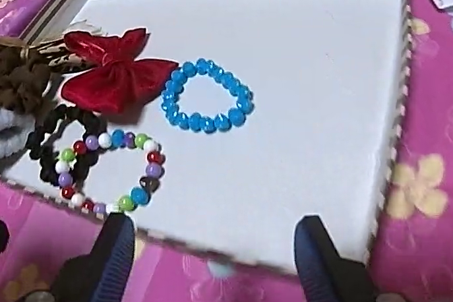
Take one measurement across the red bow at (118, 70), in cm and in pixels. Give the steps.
Real size ≈ 7.0 cm
Endpoints: (79, 73), (175, 68)
Size in the image = sqrt((175 - 79)^2 + (73 - 68)^2) = 96 px
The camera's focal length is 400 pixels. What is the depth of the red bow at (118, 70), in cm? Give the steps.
Distance = focal length * real size / size in the image = 400 * 7.0 / 96 = 29.2 cm
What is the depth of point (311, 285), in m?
0.10
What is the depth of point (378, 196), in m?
0.18
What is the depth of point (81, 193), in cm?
25.8
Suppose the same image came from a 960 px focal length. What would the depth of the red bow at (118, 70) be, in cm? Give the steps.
Distance = focal length * real size / size in the image = 960 * 7.0 / 96 = 70.0 cm
